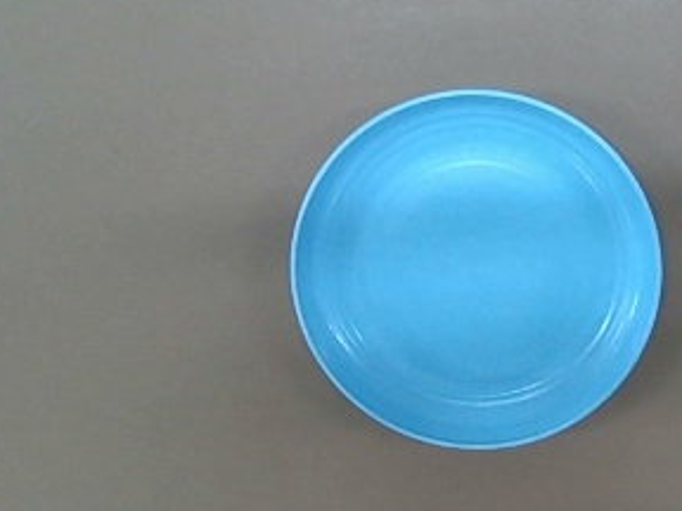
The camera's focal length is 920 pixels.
Estimate the distance that separates the surface at (x=602, y=235) and the surface at (x=602, y=322).
=> approximately 4.9 centimetres
Tell me how far it is between the surface at (x=645, y=55) and the surface at (x=252, y=393).
=> approximately 29.4 centimetres
How far back from the lens is the surface at (x=434, y=285)?
=> approximately 51.3 centimetres
closest to cam between the surface at (x=145, y=384) and the surface at (x=602, y=235)?
=> the surface at (x=602, y=235)
depth from camera for the surface at (x=278, y=502)
=> approximately 56.4 centimetres
